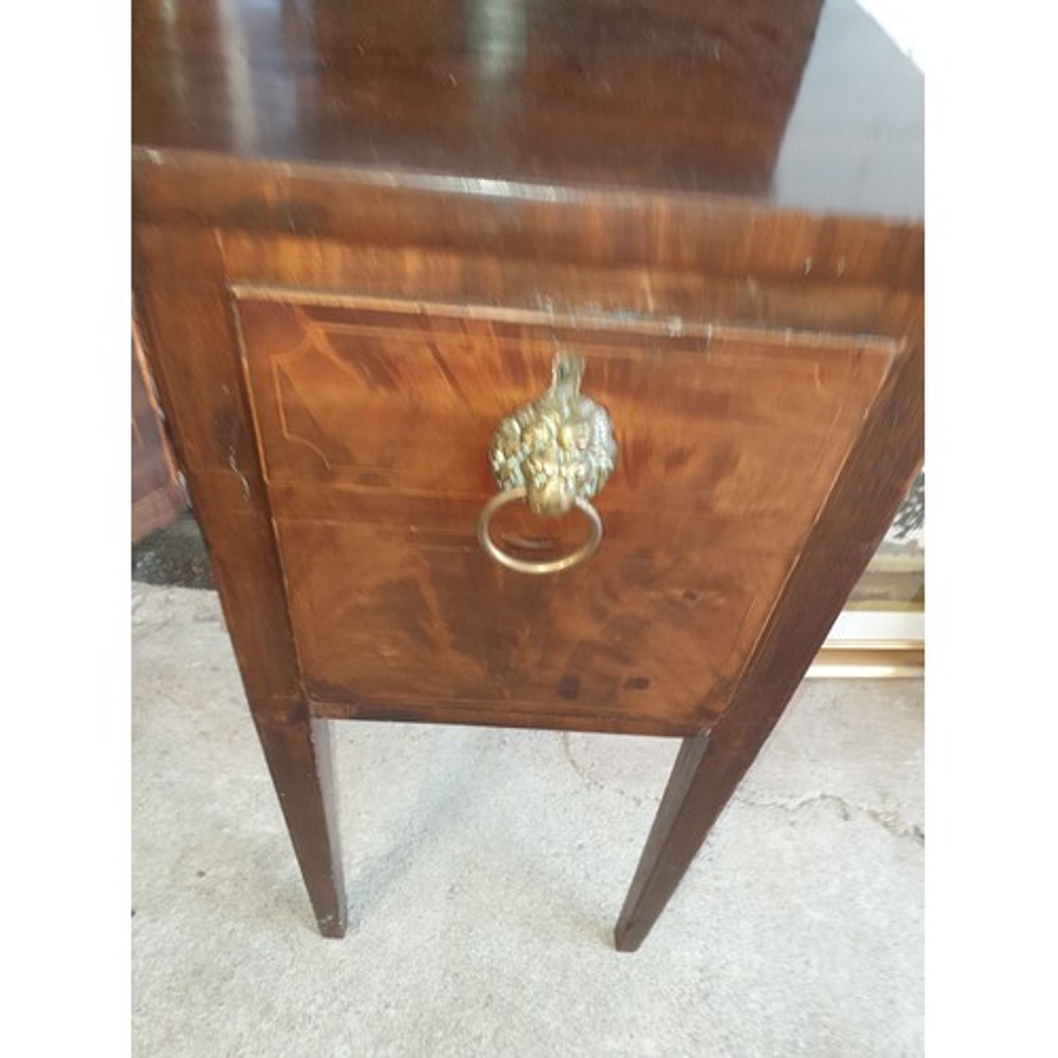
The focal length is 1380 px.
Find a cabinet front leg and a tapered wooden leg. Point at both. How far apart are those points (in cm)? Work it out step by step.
Cabinet front leg: pixel (309, 809), depth: about 129.1 cm
Tapered wooden leg: pixel (686, 819), depth: about 127.0 cm
Difference across the image: about 35.1 cm
Depth difference = 129.1 - 127.0 = 2.1 cm
Total distance = sqrt(difference across the image^2 + depth difference^2) = sqrt(35.1^2 + 2.1^2) = 35.2 cm
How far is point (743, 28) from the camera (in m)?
0.99
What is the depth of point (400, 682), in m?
1.13
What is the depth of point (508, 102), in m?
0.90
